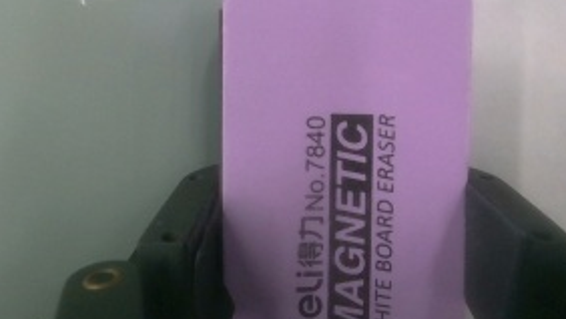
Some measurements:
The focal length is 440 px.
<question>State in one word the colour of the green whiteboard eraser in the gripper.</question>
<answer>Purple</answer>
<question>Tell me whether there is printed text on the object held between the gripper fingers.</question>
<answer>Yes, there is text printed on it.</answer>
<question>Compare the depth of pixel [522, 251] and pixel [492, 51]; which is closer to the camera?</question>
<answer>pixel [522, 251]</answer>
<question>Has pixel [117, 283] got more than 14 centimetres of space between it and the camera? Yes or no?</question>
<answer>no</answer>
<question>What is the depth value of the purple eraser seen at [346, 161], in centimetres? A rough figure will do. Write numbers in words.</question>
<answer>eight centimetres</answer>
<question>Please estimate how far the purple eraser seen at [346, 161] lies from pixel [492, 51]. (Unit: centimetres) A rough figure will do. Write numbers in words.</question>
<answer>twelve centimetres</answer>
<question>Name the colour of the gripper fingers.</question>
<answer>Black or dark grey</answer>
